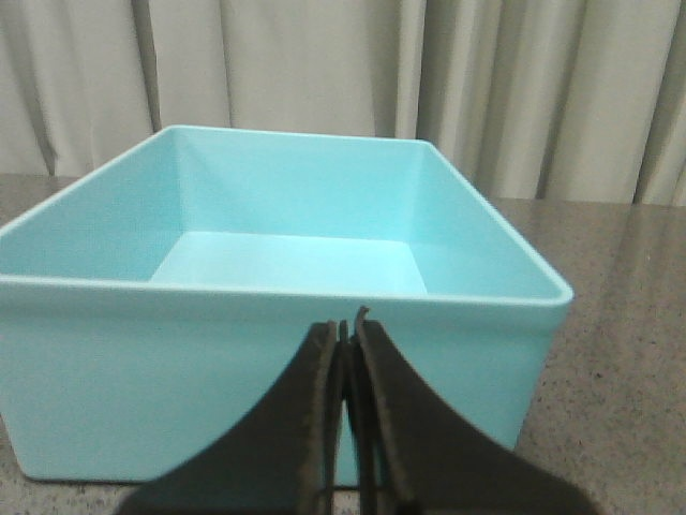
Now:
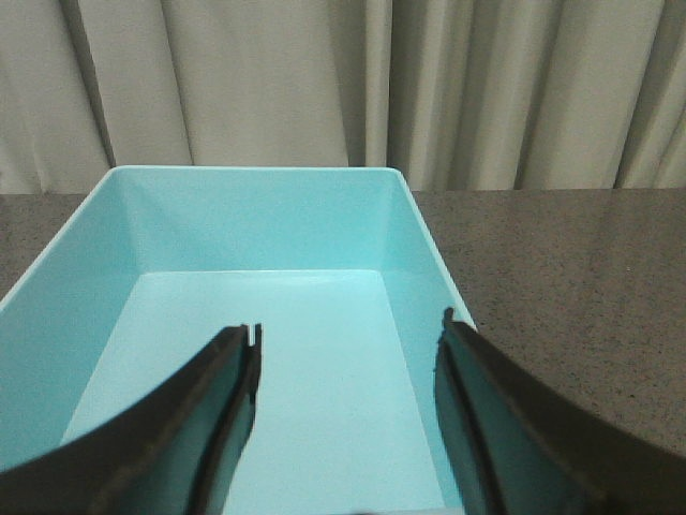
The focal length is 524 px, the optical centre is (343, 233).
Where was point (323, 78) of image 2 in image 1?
[359, 79]
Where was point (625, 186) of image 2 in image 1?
[644, 201]
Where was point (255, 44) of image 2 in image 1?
[299, 45]
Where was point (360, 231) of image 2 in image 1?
[392, 201]
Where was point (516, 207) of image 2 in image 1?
[539, 208]
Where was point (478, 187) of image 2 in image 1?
[502, 194]
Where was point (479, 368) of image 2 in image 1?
on the gripper
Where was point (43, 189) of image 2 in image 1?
hidden
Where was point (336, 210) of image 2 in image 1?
[370, 179]
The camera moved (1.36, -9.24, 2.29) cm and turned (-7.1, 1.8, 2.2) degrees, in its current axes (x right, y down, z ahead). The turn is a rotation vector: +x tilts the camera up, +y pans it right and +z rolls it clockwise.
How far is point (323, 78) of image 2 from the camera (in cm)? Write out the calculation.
Match in image 1: (359, 79)
Lens distortion: small
Corrected for the turn = (359, 79) rotated by (7.1, -1.8, -2.2) degrees = (335, 5)
Disparity in y = 5 - 78 = -73 px
Pixels from centre = 5 - 233 = -228 px
Depth = (focal length · move down - pixels from centre · move ahead) / disparity = (524 · (-9.24) - (-228) · 2.29) / (-73) = (-4841.76 - (-522.12)) / (-73) = -4319.64 / (-73) = 59.2 cm
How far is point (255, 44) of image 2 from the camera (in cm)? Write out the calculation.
Match in image 1: (299, 45)
Lens distortion: small
Corrected for the turn = (299, 45) rotated by (7.1, -1.8, -2.2) degrees = (271, -31)
Disparity in y = -31 - 44 = -75 px
Pixels from centre = -31 - 233 = -264 px
Depth = (focal length · move down - pixels from centre · move ahead) / disparity = (524 · (-9.24) - (-264) · 2.29) / (-75) = (-4841.76 - (-604.56)) / (-75) = -4237.2 / (-75) = 56.5 cm
